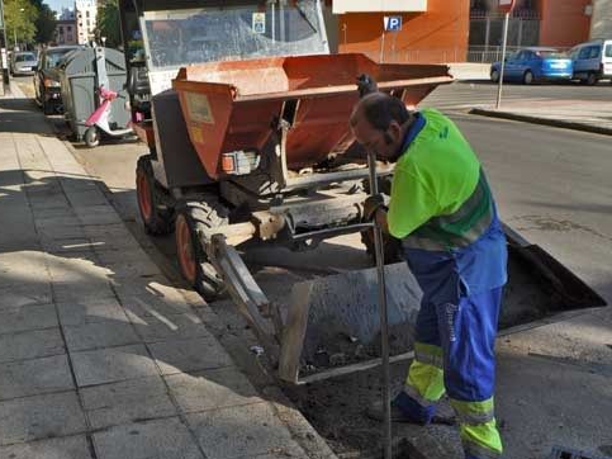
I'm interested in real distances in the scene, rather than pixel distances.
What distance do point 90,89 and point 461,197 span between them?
13024mm

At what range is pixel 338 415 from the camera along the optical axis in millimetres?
3951

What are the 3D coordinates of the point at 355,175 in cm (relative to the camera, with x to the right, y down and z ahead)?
(38, -42, 555)

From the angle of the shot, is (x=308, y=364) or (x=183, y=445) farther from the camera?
(x=308, y=364)

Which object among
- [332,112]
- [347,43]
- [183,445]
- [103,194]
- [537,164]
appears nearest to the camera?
[183,445]

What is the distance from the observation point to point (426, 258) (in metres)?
3.17

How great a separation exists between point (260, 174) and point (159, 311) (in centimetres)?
126

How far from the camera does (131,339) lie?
4417mm

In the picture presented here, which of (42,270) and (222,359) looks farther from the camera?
(42,270)

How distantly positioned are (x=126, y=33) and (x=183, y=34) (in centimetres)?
65

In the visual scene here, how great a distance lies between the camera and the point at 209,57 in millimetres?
6357

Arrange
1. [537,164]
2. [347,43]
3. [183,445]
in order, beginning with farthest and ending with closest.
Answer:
[347,43], [537,164], [183,445]

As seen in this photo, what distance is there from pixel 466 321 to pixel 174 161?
11.4 feet

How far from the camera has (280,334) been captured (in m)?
3.98

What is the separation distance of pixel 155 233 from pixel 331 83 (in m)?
2.58

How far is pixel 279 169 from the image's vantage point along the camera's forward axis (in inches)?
203

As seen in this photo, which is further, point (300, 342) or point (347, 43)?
point (347, 43)

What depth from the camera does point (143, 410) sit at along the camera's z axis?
3529 mm

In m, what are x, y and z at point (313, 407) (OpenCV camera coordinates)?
(0.04, 1.01, 4.02)

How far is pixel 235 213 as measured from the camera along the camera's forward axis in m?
5.81

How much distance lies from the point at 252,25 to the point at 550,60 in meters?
24.9

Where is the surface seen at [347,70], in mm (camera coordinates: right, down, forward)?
(347, -1328, 5953)

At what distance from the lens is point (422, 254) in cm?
318
